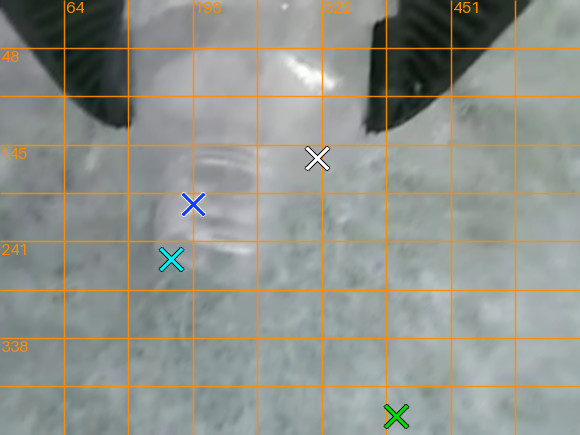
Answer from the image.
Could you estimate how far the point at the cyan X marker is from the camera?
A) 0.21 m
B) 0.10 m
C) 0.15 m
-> C) 0.15 m
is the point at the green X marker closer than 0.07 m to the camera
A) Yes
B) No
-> B) No
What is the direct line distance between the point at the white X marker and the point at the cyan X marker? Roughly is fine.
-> 0.04 m.
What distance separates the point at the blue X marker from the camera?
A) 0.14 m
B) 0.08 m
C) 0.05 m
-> A) 0.14 m
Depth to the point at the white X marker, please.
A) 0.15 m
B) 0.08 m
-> A) 0.15 m
